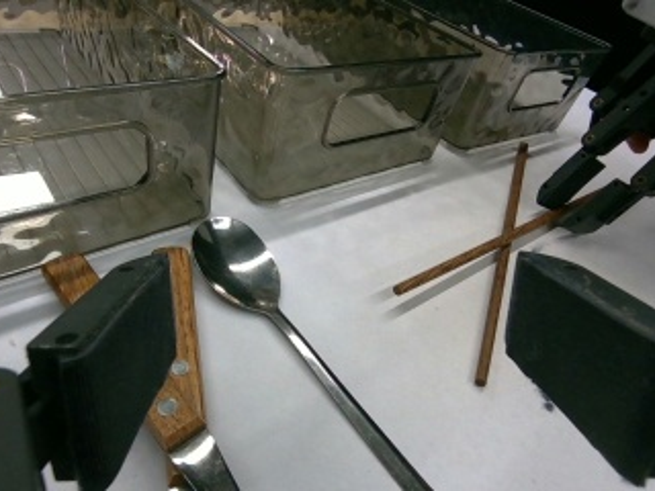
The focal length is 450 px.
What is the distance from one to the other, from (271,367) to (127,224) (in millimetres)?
88

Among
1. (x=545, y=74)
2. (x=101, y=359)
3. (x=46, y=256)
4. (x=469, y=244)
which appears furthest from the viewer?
(x=545, y=74)

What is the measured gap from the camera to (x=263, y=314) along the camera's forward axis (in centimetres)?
18.9

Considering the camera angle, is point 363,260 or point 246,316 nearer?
point 246,316

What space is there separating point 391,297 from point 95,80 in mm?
251

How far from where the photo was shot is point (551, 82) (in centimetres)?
35.0

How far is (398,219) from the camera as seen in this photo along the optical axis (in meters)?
0.261

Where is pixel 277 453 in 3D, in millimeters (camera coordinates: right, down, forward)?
(-17, 70, 148)

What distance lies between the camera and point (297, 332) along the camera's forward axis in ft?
0.610

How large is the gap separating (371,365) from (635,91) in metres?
0.229

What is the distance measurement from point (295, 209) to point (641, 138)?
0.734ft

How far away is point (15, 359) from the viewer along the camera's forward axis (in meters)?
0.149

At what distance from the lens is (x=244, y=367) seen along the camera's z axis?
16.9 cm

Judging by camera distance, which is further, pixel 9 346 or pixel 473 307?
pixel 473 307

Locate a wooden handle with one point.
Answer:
(183, 338)

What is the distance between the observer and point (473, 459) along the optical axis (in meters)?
0.162

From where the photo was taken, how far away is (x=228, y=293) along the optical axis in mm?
187

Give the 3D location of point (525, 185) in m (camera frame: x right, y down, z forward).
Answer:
(0.143, -0.044, 0.329)

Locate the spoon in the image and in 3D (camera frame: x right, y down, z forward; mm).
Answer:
(242, 269), at (-38, 10, 195)
